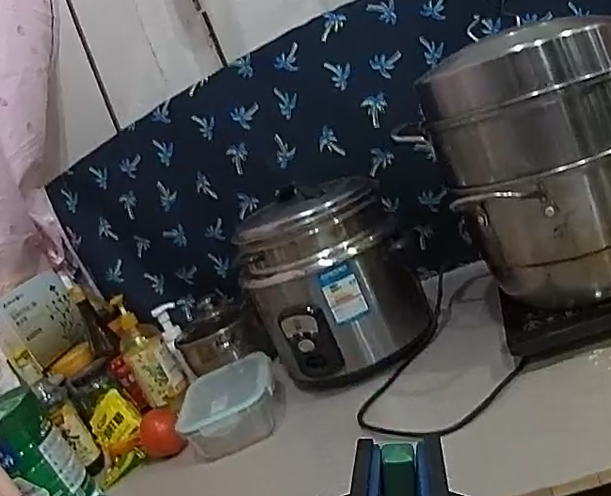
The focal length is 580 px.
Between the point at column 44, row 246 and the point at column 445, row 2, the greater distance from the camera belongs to the point at column 44, row 246.
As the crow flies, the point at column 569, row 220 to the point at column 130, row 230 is 877 mm.
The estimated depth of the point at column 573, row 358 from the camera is 611 mm.
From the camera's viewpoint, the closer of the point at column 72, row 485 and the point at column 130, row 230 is the point at column 72, row 485.
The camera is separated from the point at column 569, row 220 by 578 mm.
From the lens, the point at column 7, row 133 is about 1057 mm away.
